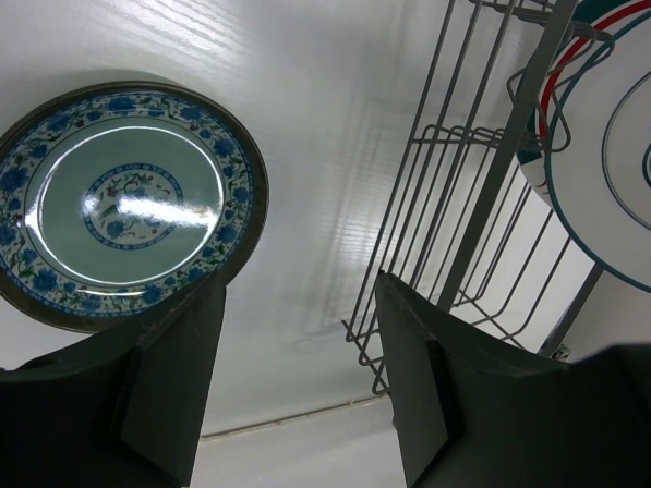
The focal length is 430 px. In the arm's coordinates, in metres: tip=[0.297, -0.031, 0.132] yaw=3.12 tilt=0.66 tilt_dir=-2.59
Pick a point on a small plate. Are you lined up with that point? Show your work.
Small plate: pixel (124, 191)
Going straight down, the gripper lands at: (179, 164)
Error right in the image ≈ -0.031 m
Error up in the image ≈ -0.008 m
Image right, in the arm's axes = (cos(yaw), sin(yaw)) = (cos(3.12), sin(3.12)) = (-1.000, 0.022)
Image up, in the arm's axes = (-sin(yaw), cos(yaw)) = (-0.022, -1.000)
Move = error right * image right + error up * image up = -0.031 * (-1.000, 0.022) + (-0.008) * (-0.022, -1.000) = (0.031, 0.007) m
Target = tip + move = (0.297, -0.031) + (0.031, 0.007) = (0.328, -0.024) m
Length of the move = sqrt(0.031^2 + 0.007^2) = 0.032 m
Lined up (within 0.02 m)? 0.032 >= 0.02, so no
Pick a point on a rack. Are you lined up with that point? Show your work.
Rack: pixel (479, 226)
Going straight down, the gripper lands at: (179, 164)
Error right in the image ≈ 0.132 m
Error up in the image ≈ -0.031 m
Image right, in the arm's axes = (cos(yaw), sin(yaw)) = (cos(3.12), sin(3.12)) = (-1.000, 0.022)
Image up, in the arm's axes = (-sin(yaw), cos(yaw)) = (-0.022, -1.000)
Move = error right * image right + error up * image up = 0.132 * (-1.000, 0.022) + (-0.031) * (-0.022, -1.000) = (-0.131, 0.034) m
Target = tip + move = (0.297, -0.031) + (-0.131, 0.034) = (0.166, 0.003) m
Length of the move = sqrt((-0.131)^2 + 0.034^2) = 0.135 m
Lined up (within 0.02 m)? 0.135 >= 0.02, so no
